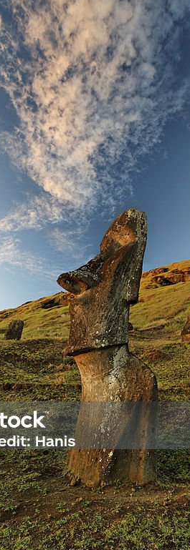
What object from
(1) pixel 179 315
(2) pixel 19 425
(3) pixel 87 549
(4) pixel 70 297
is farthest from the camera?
(1) pixel 179 315

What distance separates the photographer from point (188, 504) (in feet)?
12.1

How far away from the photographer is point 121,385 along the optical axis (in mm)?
5214

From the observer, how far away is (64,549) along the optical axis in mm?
2960

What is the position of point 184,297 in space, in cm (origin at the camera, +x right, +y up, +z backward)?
(1324, -357, -5045)

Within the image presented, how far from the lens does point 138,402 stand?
502 centimetres

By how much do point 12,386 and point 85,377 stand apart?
22.4ft

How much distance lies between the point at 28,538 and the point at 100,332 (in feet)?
8.96

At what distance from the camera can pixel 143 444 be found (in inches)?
189

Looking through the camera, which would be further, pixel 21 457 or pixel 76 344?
pixel 21 457

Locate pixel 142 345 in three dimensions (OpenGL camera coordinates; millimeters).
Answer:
(2775, -4218, -19786)

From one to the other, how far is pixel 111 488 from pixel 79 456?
76cm

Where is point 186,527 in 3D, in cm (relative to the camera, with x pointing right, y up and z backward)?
(89, -247, -314)

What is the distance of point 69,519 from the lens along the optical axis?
11.6 feet

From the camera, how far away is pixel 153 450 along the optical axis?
4.82 meters

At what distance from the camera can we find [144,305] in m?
51.5

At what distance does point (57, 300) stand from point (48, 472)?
7309 centimetres

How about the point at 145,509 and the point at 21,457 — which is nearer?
the point at 145,509

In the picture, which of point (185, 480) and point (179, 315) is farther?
point (179, 315)

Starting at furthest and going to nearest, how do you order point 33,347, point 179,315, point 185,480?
point 179,315 → point 33,347 → point 185,480

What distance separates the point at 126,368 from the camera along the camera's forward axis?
533cm

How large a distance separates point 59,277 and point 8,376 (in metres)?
8.93

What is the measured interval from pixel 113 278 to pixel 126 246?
0.64 meters
